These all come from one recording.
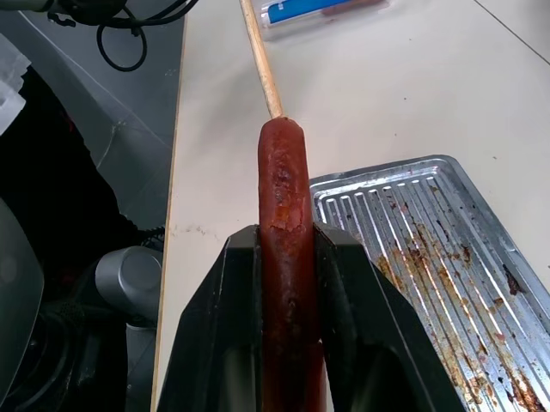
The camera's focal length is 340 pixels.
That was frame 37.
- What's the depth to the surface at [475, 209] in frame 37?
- roughly 25.0cm
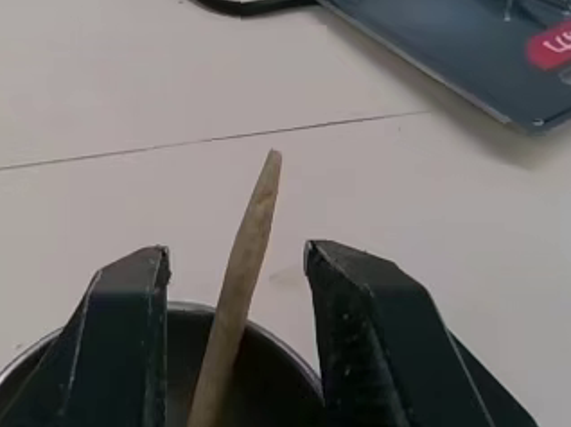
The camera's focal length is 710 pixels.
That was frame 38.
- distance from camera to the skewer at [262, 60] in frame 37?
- roughly 14.7cm
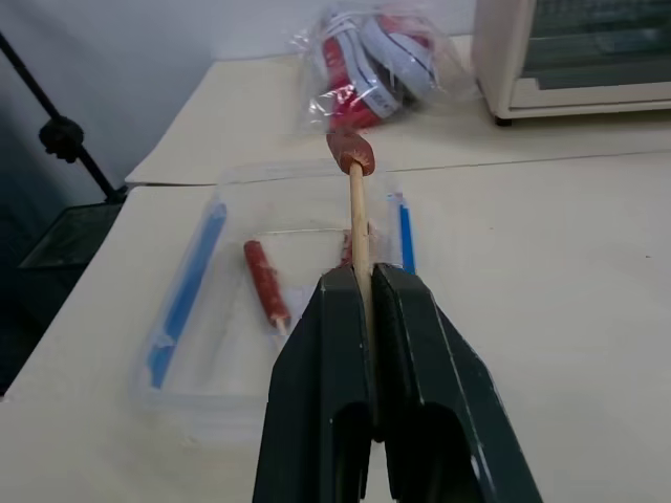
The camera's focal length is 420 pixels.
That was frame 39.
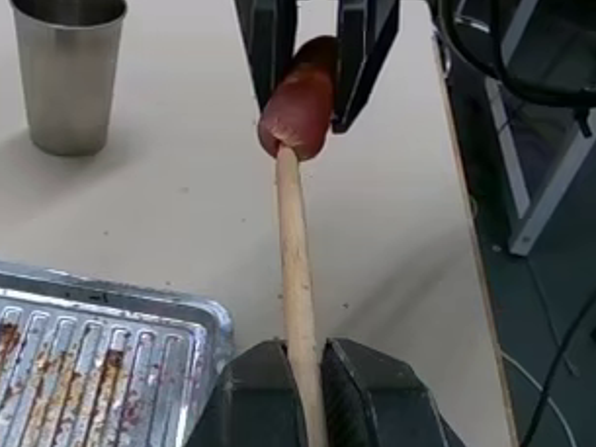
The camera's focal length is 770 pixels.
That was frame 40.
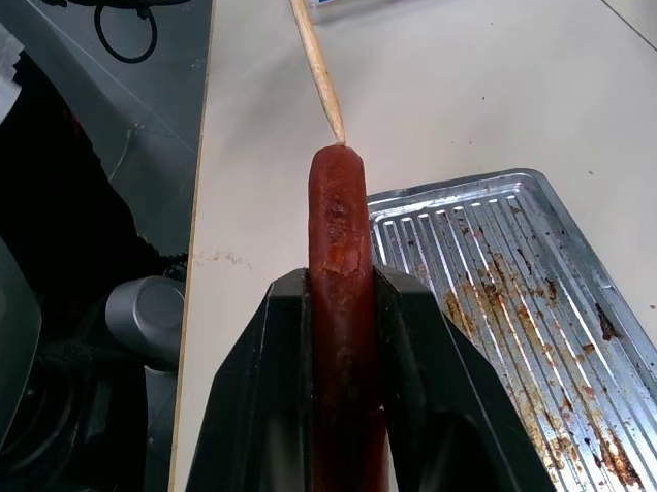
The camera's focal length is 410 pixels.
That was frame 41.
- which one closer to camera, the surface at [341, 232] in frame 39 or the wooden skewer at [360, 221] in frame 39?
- the wooden skewer at [360, 221] in frame 39
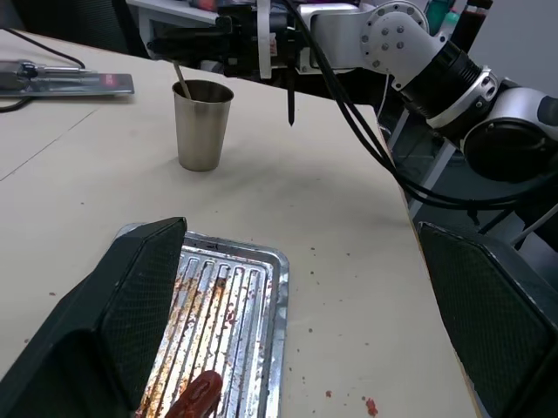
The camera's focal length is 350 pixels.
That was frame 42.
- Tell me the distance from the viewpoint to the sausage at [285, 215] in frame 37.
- roughly 8.9cm
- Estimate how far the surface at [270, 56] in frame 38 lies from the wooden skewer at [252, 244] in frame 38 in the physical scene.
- roughly 19.2cm
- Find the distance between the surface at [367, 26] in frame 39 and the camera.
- roughly 47.8cm
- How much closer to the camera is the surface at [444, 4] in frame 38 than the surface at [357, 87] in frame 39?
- 15.4cm
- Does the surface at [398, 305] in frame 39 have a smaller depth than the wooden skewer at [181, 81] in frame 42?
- yes
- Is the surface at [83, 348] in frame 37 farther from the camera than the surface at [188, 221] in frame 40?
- no
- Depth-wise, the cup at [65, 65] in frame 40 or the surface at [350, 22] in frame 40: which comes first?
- the surface at [350, 22] in frame 40
